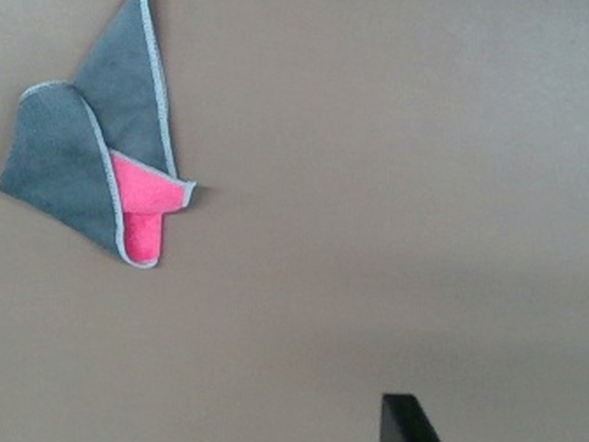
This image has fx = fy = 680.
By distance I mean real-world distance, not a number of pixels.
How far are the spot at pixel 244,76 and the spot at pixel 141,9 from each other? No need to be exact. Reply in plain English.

About 10 centimeters.

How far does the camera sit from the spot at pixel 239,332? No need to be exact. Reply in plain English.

Roughly 60 centimeters.

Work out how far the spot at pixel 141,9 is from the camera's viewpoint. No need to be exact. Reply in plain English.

Looks like 53 centimeters.

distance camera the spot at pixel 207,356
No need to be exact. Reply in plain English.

Roughly 61 centimeters.

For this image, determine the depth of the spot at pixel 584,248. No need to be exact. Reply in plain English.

It's 63 centimeters away.

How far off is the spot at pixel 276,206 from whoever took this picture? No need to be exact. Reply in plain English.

59 centimeters from the camera.

